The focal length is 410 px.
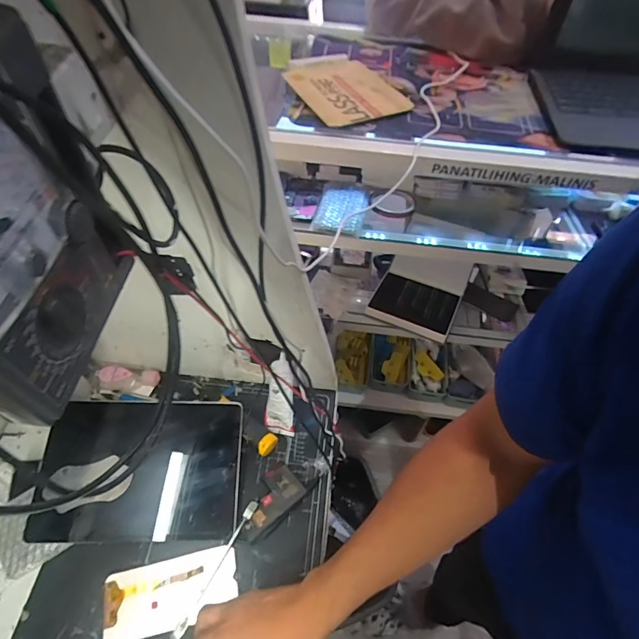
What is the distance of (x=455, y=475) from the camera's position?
38.1 cm

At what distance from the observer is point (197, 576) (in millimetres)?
498

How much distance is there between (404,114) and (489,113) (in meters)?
0.132

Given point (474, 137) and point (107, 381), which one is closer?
point (474, 137)

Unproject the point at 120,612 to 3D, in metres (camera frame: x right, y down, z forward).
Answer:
(-0.230, 0.339, 0.477)

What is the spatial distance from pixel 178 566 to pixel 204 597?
0.049m

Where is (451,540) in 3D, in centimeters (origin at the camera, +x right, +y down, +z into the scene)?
(12.6, 21.1, 39.5)

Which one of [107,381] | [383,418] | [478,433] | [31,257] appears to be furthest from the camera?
[383,418]

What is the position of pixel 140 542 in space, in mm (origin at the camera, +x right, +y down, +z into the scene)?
(-224, 278, 515)

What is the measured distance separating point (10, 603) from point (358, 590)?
42.2 centimetres

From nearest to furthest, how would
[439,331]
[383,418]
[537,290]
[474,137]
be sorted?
[474,137] → [439,331] → [537,290] → [383,418]

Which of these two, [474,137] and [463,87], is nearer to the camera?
[474,137]

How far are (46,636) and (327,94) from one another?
0.773 meters

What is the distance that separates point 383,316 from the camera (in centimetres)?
91.8

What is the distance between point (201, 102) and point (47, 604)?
0.574m

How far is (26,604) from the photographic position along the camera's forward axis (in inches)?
19.15

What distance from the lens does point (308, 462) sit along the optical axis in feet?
1.907

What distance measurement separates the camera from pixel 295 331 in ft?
1.734

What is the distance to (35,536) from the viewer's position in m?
0.494

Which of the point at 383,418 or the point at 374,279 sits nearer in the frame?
the point at 374,279

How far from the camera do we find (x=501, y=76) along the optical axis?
69.0cm

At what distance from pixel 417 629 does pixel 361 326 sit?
31.64 inches

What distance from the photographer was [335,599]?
381 mm
